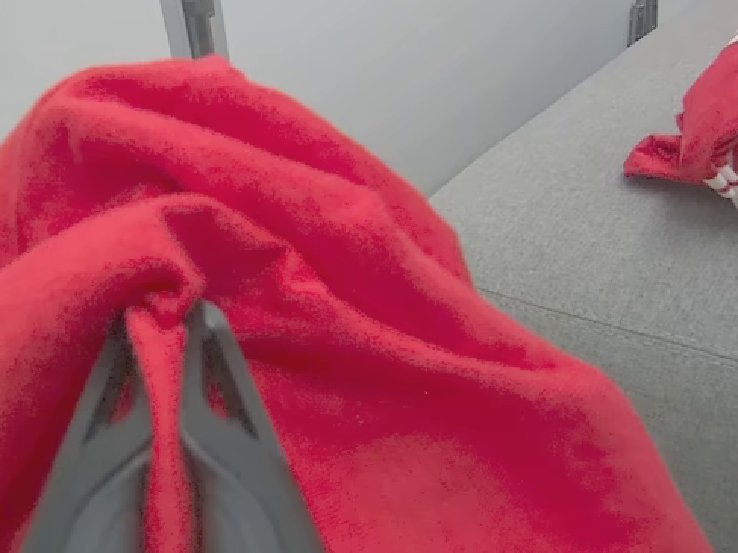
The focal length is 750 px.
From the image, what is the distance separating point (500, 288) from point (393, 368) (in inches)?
16.14

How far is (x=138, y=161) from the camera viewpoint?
0.109m

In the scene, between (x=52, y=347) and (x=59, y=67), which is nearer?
(x=52, y=347)

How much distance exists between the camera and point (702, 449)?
435 mm

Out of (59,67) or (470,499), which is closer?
(470,499)

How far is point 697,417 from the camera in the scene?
17.16 inches

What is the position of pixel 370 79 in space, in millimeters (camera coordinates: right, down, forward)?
(1, -243, 937)

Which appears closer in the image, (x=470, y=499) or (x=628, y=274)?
(x=470, y=499)

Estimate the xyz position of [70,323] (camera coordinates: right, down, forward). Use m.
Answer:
(-0.038, 0.006, 0.091)

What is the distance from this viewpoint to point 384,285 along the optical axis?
109 mm

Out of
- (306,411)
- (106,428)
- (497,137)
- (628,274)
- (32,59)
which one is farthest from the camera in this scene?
(497,137)

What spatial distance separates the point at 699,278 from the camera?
0.466 m

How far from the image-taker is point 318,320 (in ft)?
0.336

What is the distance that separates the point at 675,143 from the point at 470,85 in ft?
2.131

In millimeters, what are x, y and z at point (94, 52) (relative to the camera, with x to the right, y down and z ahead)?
(-228, -192, 593)

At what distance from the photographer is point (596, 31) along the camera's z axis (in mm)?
1463

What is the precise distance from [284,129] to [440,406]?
0.157 ft

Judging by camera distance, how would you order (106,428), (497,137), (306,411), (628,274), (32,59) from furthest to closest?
(497,137) → (32,59) → (628,274) → (306,411) → (106,428)

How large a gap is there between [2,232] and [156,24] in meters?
0.592

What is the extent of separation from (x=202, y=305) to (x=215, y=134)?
0.030 meters

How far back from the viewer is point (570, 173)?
22.94 inches

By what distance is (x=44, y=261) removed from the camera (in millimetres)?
94

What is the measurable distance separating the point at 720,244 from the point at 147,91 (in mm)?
433
